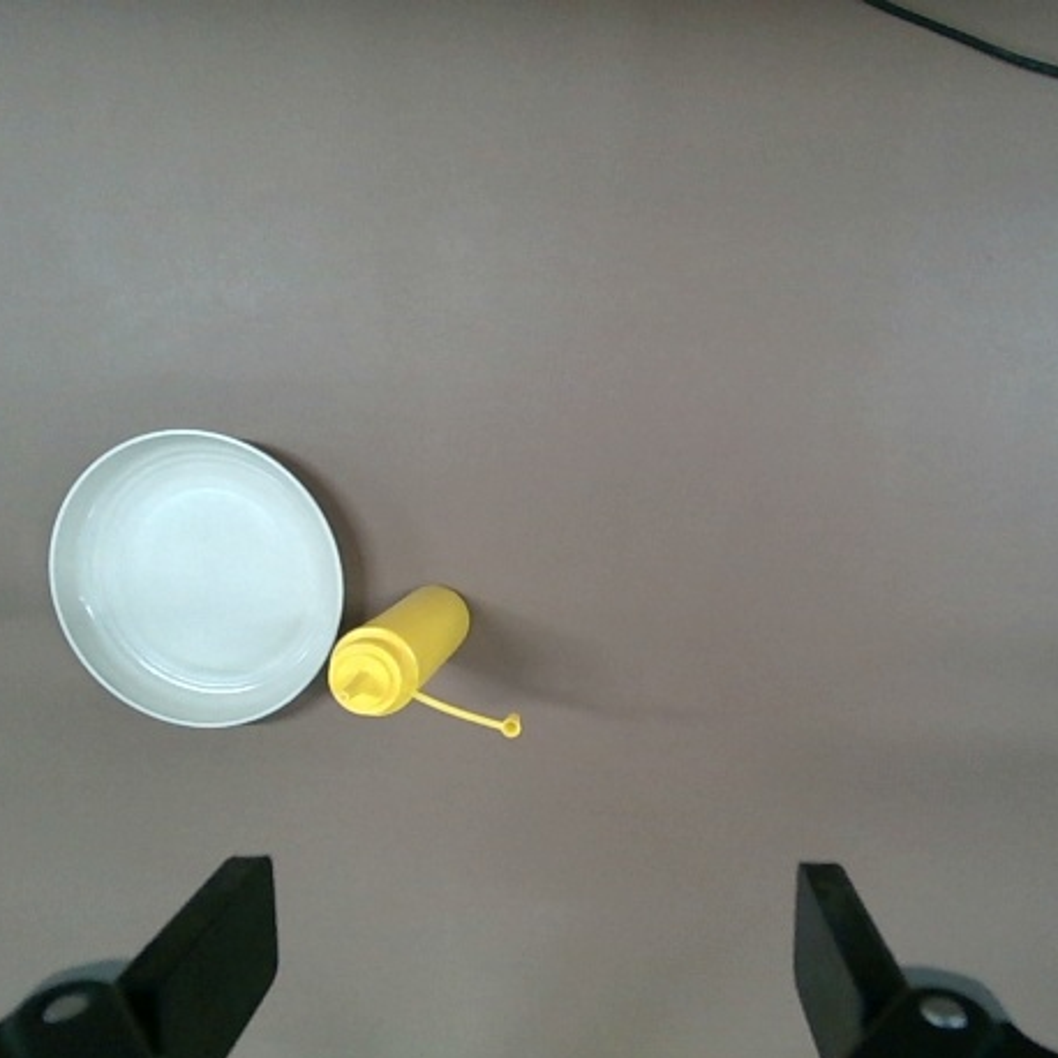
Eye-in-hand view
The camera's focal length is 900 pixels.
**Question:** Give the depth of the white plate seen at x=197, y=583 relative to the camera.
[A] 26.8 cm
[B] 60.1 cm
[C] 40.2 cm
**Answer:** [B] 60.1 cm

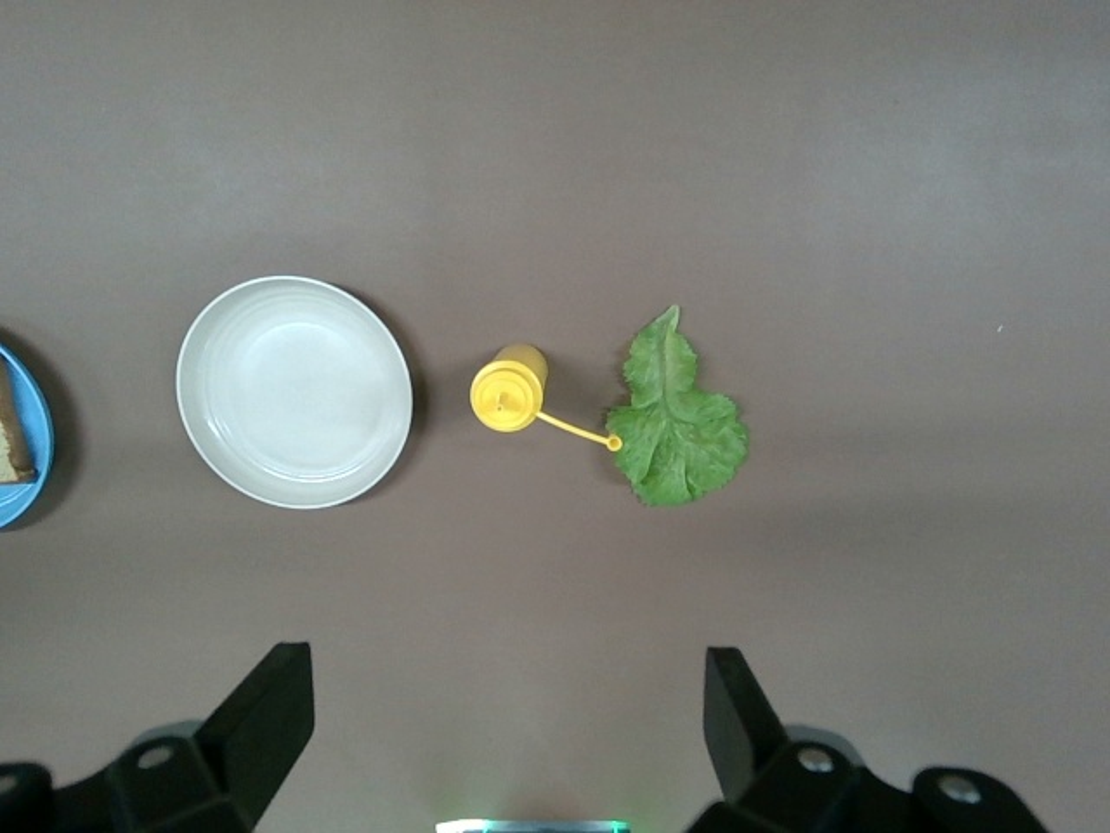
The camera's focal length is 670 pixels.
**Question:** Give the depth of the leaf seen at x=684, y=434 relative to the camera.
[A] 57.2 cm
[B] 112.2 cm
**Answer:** [A] 57.2 cm

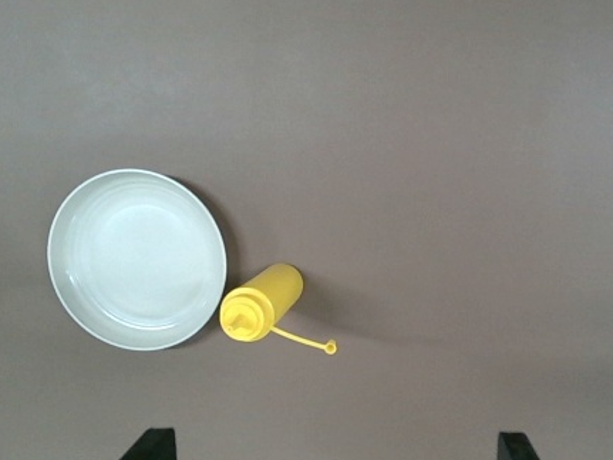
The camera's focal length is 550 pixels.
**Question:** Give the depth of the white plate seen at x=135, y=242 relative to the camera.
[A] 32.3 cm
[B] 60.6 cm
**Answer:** [B] 60.6 cm

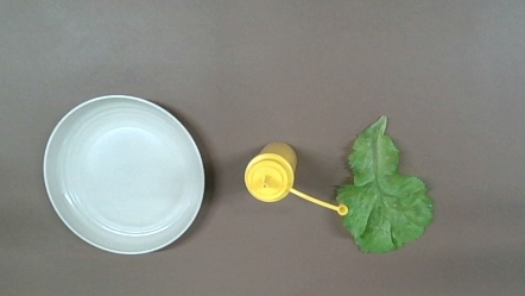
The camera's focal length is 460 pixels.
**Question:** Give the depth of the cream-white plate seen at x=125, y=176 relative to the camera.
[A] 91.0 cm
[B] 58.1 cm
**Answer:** [B] 58.1 cm

